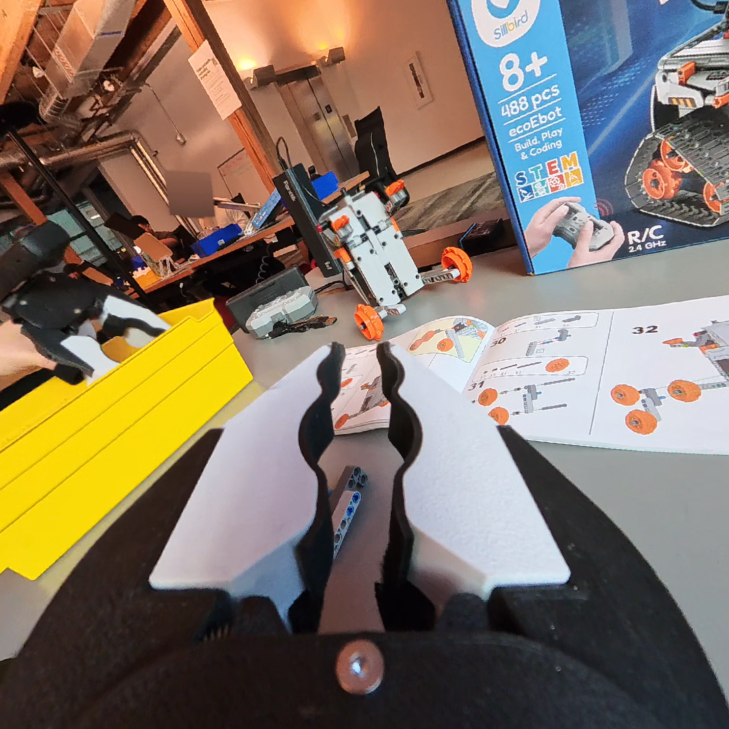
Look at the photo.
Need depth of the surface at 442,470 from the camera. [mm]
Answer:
82
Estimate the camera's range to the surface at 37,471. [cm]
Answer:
32.5
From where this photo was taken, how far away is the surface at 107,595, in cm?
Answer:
6.1
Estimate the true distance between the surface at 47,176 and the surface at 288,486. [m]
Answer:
3.422
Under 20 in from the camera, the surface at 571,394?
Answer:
yes
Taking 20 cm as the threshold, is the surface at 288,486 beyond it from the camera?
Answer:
no
